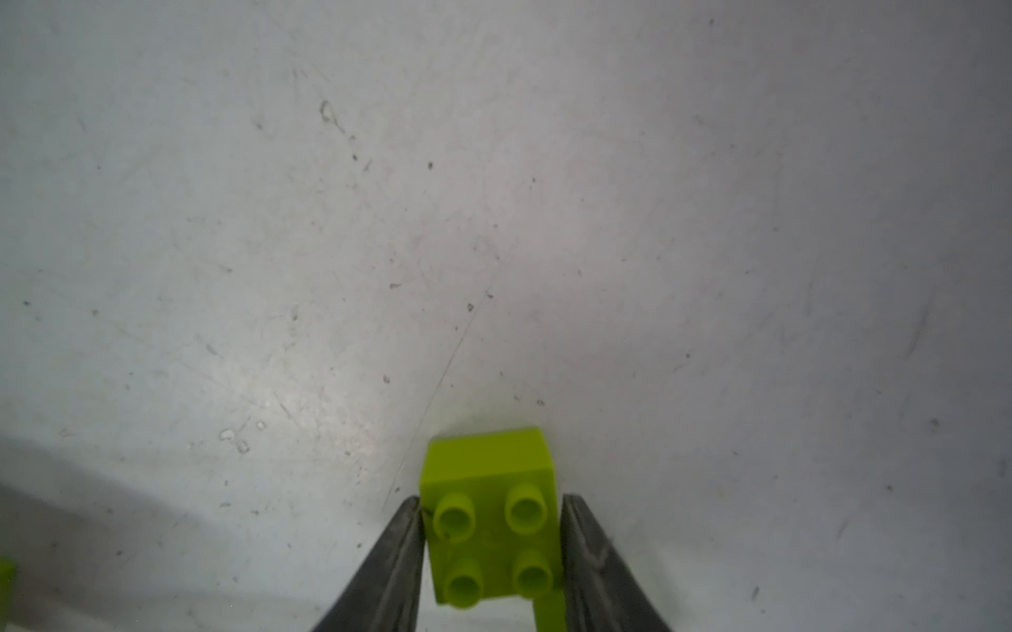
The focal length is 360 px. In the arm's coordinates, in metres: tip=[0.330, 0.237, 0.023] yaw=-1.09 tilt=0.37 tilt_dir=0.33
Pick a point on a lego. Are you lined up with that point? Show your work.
Lego: at (490, 505)
Going straight down, the gripper lands at: (497, 517)
Error right in the image ≈ -0.002 m
Error up in the image ≈ 0.013 m
Image right, in the arm's axes = (cos(yaw), sin(yaw)) = (cos(-1.09), sin(-1.09)) = (0.462, -0.887)
Image up, in the arm's axes = (-sin(yaw), cos(yaw)) = (0.887, 0.462)
Move = error right × image right + error up × image up = -0.002 × (0.462, -0.887) + 0.013 × (0.887, 0.462) = (0.011, 0.008) m
Goal = tip + move = (0.330, 0.237) + (0.011, 0.008) = (0.341, 0.245) m
Length of the move = √(0.011² + 0.008²) = 0.014 m
Lined up (within 0.02 m)? 0.014 < 0.02, so yes
